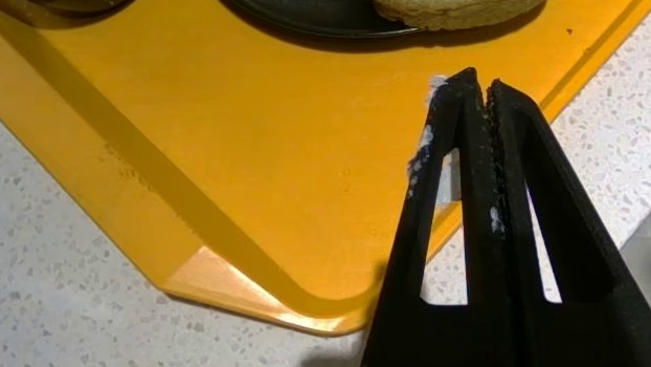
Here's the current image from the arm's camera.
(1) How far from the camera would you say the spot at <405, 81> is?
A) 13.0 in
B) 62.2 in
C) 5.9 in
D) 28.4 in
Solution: A
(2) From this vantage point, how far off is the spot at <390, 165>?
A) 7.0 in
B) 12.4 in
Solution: B
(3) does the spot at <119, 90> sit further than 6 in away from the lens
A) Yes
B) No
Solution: A
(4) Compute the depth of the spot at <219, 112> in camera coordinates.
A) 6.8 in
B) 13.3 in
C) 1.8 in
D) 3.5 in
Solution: B
